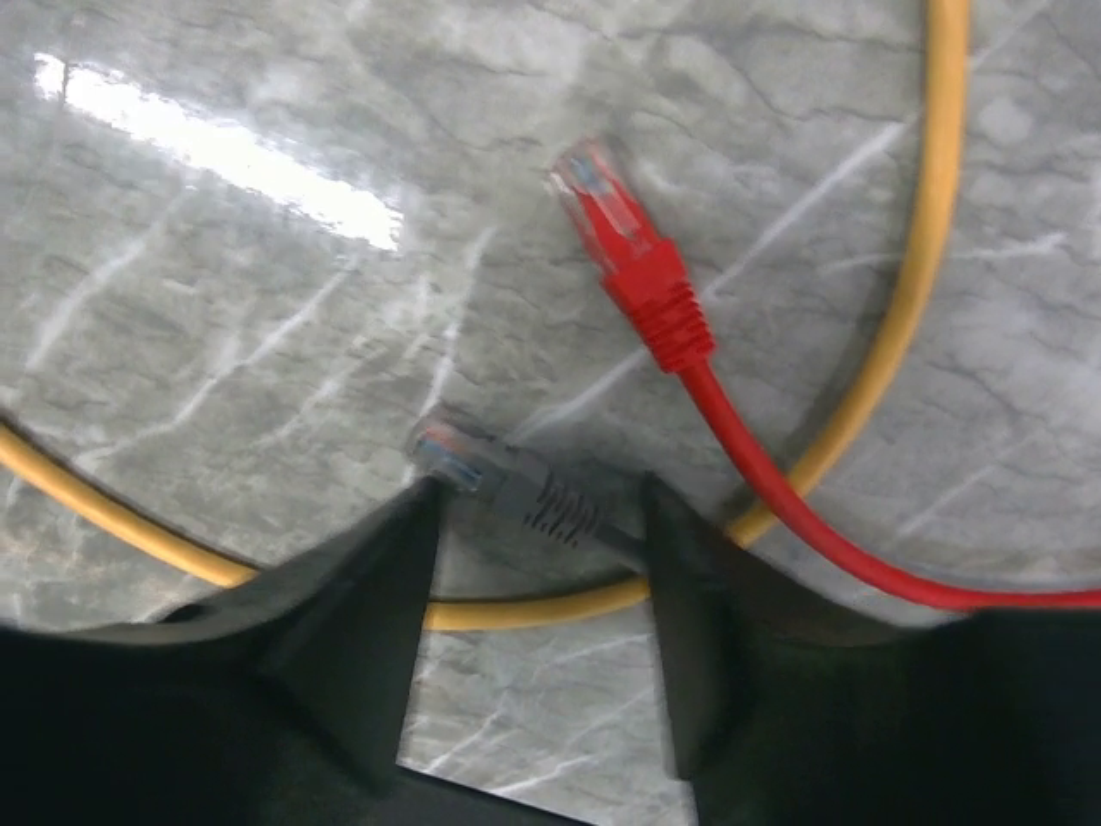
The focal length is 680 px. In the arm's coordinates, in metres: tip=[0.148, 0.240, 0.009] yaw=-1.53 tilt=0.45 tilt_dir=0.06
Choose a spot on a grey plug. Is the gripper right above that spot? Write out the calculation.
Grey plug: at (491, 474)
Going straight down, the gripper lands at: (539, 493)
Gap right in the picture: about -0.009 m
Gap up in the picture: about 0.009 m
Picture right, in the arm's axes = (cos(yaw), sin(yaw)) = (cos(-1.53), sin(-1.53)) = (0.041, -0.999)
Picture up, in the arm's axes = (-sin(yaw), cos(yaw)) = (0.999, 0.041)
Move = gap right * picture right + gap up * picture up = -0.009 * (0.041, -0.999) + 0.009 * (0.999, 0.041) = (0.009, 0.009) m
New position = tip + move = (0.148, 0.240) + (0.009, 0.009) = (0.157, 0.249) m
Distance to move = sqrt(0.009^2 + 0.009^2) = 0.013 m
Lined up (within 0.02 m)? 0.013 < 0.02, so yes
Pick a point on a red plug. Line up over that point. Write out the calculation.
Red plug: at (611, 215)
Going straight down, the gripper lands at: (539, 493)
Gap right in the picture: about 0.014 m
Gap up in the picture: about 0.060 m
Picture right, in the arm's axes = (cos(yaw), sin(yaw)) = (cos(-1.53), sin(-1.53)) = (0.041, -0.999)
Picture up, in the arm's axes = (-sin(yaw), cos(yaw)) = (0.999, 0.041)
Move = gap right * picture right + gap up * picture up = 0.014 * (0.041, -0.999) + 0.060 * (0.999, 0.041) = (0.061, -0.012) m
New position = tip + move = (0.148, 0.240) + (0.061, -0.012) = (0.209, 0.228) m
Distance to move = sqrt(0.061^2 + (-0.012)^2) = 0.062 m
Lined up already (within 0.02 m)? 0.062 >= 0.02, so no
